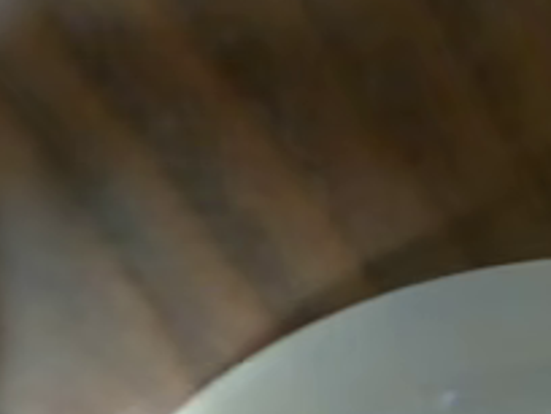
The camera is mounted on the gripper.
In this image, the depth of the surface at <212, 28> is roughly 6.6 cm.
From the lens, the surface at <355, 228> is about 7.6 cm away.
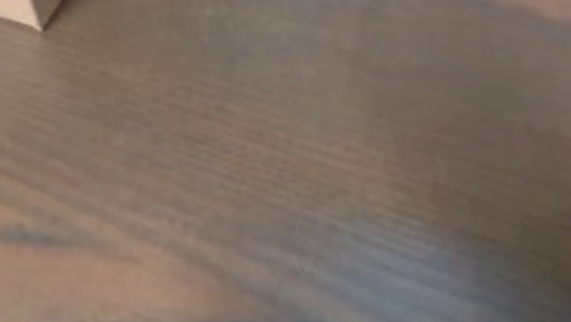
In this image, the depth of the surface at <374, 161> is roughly 31.6 cm.
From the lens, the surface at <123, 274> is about 27.9 cm away.
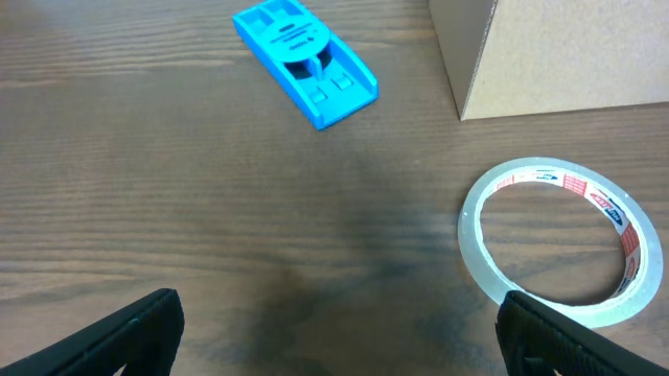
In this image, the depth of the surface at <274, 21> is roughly 26.6 cm.
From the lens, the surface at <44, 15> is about 35.7 cm away.
